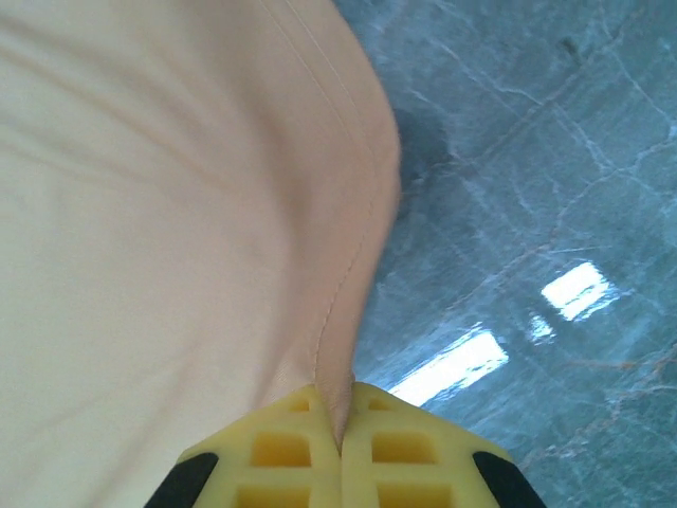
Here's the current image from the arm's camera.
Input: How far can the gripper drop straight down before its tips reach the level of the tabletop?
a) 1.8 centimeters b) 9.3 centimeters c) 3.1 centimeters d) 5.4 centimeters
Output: d
